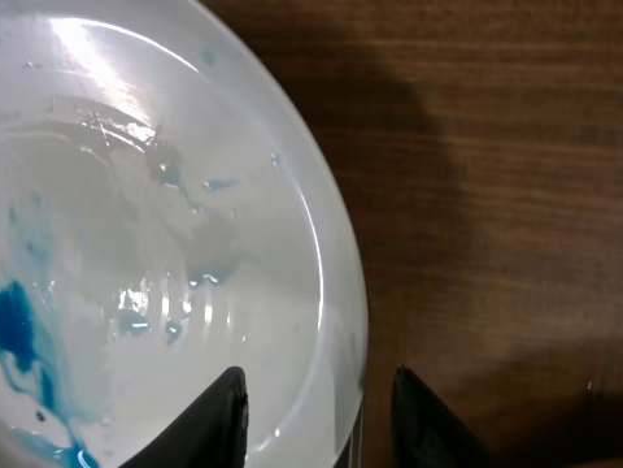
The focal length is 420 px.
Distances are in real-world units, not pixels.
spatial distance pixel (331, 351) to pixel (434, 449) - 71 mm
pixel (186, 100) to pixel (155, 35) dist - 21 mm
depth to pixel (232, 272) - 133 mm
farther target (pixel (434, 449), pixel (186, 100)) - Pixel (186, 100)
